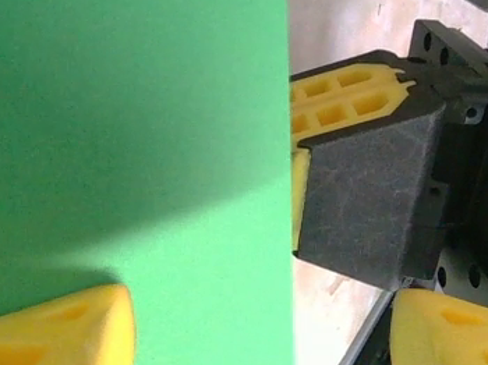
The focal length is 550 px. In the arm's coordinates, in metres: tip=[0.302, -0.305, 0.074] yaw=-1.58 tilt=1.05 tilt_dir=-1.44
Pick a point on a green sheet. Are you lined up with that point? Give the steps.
Green sheet: at (55, 106)
Where the gripper would land, going straight down: (192, 287)
Gap right in the image ≈ -0.016 m
Gap up in the image ≈ 0.038 m
Image right, in the arm's axes = (cos(yaw), sin(yaw)) = (cos(-1.58), sin(-1.58)) = (-0.009, -1.000)
Image up, in the arm's axes = (-sin(yaw), cos(yaw)) = (1.000, -0.009)
Move = gap right × image right + gap up × image up = -0.016 × (-0.009, -1.000) + 0.038 × (1.000, -0.009) = (0.038, 0.016) m
New position = tip + move = (0.302, -0.305) + (0.038, 0.016) = (0.340, -0.289) m
Length of the move = √(0.038² + 0.016²) = 0.041 m
Lined up (within 0.02 m)? 0.041 ≥ 0.02, so no
